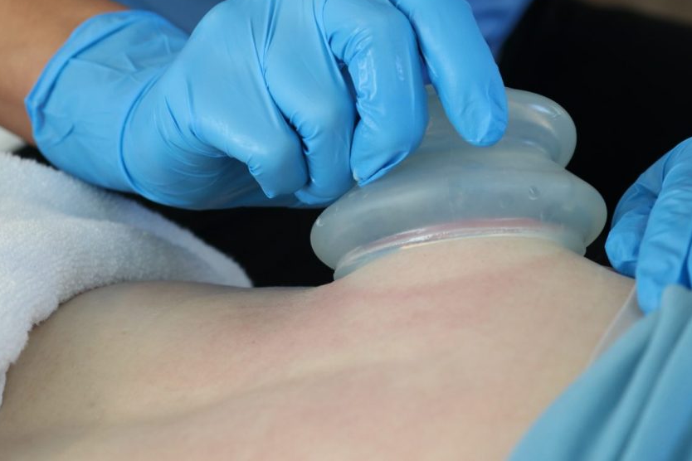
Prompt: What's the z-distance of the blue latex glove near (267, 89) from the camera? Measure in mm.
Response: 399 millimetres.

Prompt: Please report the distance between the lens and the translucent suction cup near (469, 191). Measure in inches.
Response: 14.7 inches.

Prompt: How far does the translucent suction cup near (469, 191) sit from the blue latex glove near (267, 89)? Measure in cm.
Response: 7.3 centimetres.

